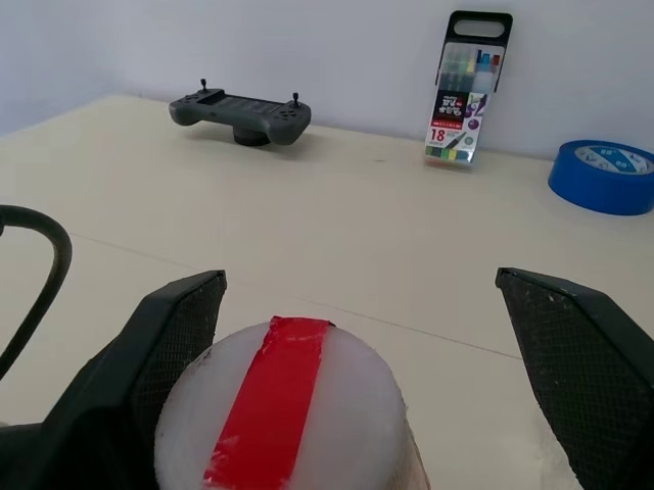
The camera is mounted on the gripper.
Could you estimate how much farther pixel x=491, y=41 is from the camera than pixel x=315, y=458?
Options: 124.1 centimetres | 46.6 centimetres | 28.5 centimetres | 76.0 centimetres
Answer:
46.6 centimetres
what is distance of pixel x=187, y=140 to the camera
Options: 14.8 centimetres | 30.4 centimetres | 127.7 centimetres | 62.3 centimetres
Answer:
62.3 centimetres
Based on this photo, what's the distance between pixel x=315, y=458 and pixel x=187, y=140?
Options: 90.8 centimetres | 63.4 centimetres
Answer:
63.4 centimetres
